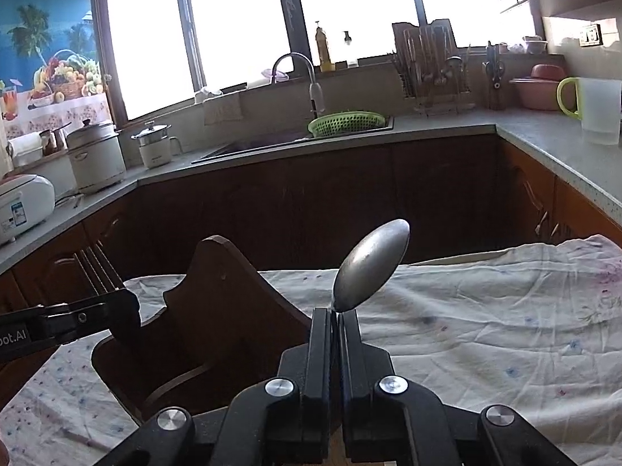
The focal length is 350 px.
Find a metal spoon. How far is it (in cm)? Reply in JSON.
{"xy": [371, 262], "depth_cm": 12.1}
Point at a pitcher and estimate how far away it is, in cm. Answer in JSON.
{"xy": [599, 112], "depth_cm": 56.4}
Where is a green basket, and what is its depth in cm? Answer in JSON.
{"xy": [348, 123], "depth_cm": 113.3}
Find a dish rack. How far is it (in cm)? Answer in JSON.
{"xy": [430, 78], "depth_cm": 124.7}
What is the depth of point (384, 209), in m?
1.11
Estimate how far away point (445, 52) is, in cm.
123.3
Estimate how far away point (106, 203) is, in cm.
108.4
